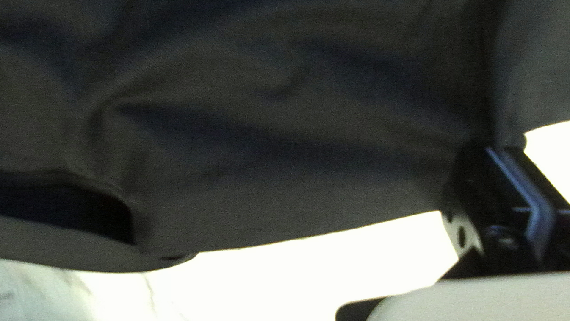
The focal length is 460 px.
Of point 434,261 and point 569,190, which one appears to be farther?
point 434,261

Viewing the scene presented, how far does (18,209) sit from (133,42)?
0.369ft

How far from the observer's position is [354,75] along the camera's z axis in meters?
0.175

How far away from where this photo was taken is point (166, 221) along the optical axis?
0.675 feet

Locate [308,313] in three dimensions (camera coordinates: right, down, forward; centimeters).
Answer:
(1.4, 8.9, 26.4)

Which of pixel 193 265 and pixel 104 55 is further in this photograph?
pixel 193 265

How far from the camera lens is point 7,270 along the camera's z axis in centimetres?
29.5

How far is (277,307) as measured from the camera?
10.49 inches

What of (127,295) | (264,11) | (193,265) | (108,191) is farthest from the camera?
(127,295)

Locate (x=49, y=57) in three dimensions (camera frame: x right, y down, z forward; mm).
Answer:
(-96, -42, 194)

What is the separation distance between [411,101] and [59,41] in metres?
0.143

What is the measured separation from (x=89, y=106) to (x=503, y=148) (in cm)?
16.0

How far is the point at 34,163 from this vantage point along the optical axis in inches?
9.14

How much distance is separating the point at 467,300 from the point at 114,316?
0.914ft

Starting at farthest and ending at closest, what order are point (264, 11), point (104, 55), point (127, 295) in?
point (127, 295) → point (104, 55) → point (264, 11)

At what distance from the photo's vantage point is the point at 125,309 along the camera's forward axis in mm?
294

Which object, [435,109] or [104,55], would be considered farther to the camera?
[104,55]

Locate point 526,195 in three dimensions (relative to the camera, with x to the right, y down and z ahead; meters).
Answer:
(0.064, 0.009, 0.118)

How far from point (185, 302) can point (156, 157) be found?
121 millimetres

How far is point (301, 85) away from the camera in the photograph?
179mm

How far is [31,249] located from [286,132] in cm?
15.4

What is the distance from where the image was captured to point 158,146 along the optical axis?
0.195m

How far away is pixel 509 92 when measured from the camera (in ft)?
0.514
